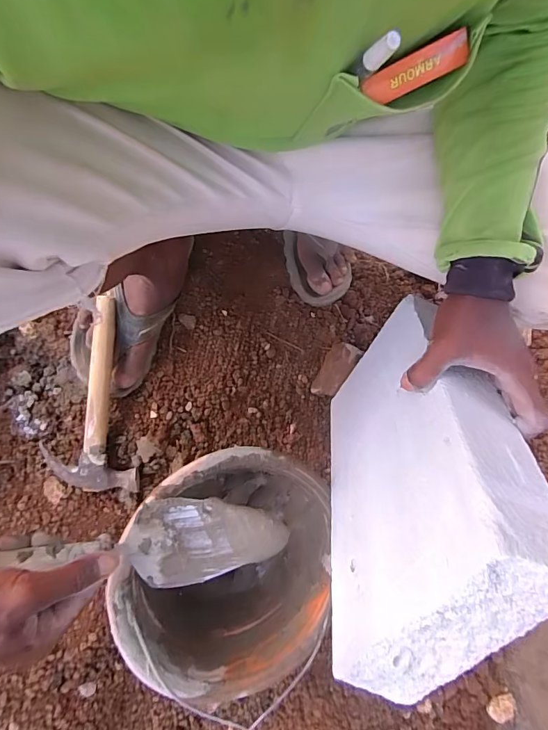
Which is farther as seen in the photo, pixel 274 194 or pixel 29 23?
pixel 274 194

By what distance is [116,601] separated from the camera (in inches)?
15.77

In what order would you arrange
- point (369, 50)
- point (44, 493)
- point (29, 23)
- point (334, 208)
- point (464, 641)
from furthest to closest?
point (44, 493) → point (334, 208) → point (464, 641) → point (369, 50) → point (29, 23)

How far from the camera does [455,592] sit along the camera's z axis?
255 mm

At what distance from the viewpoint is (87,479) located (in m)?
0.547

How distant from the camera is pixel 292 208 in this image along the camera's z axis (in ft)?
1.313

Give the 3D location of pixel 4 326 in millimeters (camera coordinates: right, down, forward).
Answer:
(-166, -24, 262)

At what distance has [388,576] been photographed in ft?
1.063

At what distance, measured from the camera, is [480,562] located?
0.244m

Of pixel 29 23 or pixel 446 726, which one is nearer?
pixel 29 23

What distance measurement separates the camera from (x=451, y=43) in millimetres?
231

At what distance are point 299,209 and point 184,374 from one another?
0.307m

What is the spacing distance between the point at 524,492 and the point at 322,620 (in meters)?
0.307

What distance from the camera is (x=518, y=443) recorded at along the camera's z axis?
0.329 m

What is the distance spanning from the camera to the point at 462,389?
360mm

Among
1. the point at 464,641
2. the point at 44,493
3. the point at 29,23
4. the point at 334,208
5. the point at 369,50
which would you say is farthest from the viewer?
the point at 44,493

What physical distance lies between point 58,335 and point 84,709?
501 millimetres

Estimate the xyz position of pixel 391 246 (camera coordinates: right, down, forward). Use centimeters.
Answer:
(12.1, -12.1, 42.3)

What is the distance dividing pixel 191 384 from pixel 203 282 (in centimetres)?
15.3

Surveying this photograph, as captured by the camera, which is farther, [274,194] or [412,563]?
[274,194]

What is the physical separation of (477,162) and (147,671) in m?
0.553

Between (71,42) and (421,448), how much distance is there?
1.110ft

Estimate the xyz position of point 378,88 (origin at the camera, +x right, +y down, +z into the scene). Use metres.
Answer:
(0.059, -0.156, 0.233)
